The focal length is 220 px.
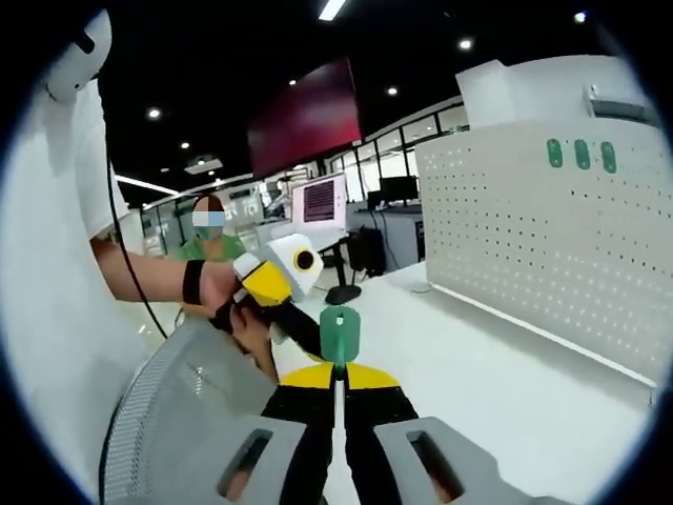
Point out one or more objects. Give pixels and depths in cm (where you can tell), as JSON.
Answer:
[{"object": "white table", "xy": [505, 389], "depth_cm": 20.6}, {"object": "white perforated mounting plate", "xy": [547, 237]}, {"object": "green hook assembly", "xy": [340, 335], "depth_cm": 12.8}]

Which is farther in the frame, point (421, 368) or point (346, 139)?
point (346, 139)

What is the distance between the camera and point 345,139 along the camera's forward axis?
62.2 centimetres

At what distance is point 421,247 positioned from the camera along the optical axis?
2194 millimetres

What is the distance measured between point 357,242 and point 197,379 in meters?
2.636

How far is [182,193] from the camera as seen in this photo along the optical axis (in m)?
4.563

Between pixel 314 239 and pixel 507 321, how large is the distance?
698 mm

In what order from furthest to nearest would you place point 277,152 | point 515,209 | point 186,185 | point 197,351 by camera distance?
point 186,185 → point 277,152 → point 515,209 → point 197,351

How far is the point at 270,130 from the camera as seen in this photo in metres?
0.787

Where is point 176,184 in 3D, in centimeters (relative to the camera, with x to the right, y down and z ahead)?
(-423.9, -196.5, 437.1)

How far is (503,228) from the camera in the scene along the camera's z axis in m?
0.325

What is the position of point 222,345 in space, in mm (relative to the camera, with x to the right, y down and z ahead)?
(-166, 120, 267)

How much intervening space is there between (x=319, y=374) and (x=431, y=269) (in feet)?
1.726

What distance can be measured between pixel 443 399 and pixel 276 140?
957 millimetres

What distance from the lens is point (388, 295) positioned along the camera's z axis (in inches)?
22.29

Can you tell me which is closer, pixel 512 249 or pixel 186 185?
pixel 512 249

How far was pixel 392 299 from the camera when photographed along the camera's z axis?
0.539 m

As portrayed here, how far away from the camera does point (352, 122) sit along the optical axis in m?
0.587
